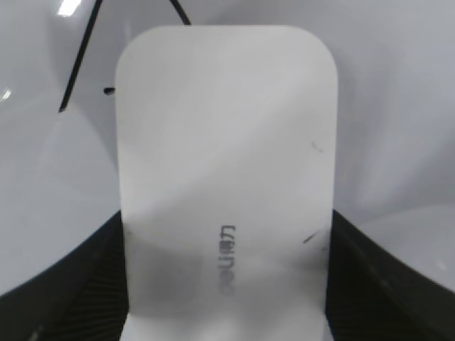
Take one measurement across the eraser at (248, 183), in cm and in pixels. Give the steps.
True size ≈ 6.0 cm
Opposite edges: (119, 183), (333, 183)
Size in the image = 333 − 119 = 214 px
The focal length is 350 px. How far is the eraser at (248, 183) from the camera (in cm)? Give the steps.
Distance = focal length × true size / size in the image = 350 × 6.0 / 214 = 9.8 cm
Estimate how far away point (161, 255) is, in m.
0.10
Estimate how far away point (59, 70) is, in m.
0.14
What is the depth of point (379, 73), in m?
0.13
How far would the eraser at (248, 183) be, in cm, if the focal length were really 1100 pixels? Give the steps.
Distance = focal length × true size / size in the image = 1100 × 6.0 / 214 = 30.8 cm
